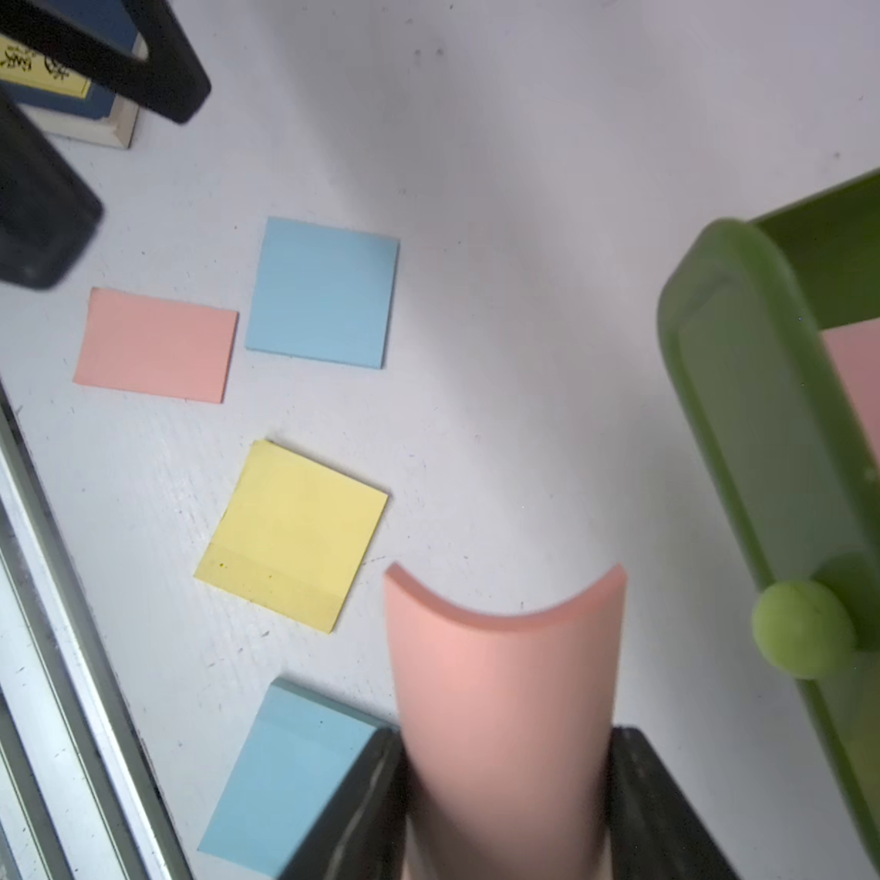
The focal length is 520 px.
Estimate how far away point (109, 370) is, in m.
0.286
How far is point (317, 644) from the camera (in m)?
0.282
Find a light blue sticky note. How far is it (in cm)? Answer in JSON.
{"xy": [325, 274], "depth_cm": 30.8}
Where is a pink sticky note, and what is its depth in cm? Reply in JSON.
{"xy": [156, 345], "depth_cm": 29.1}
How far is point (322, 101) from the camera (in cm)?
32.5
